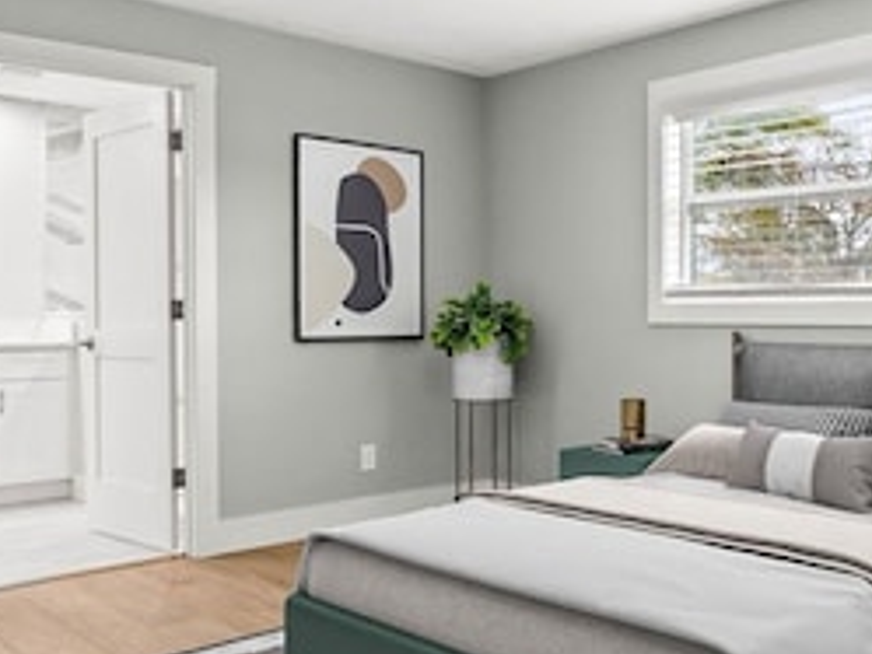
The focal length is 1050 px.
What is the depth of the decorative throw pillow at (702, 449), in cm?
410.5
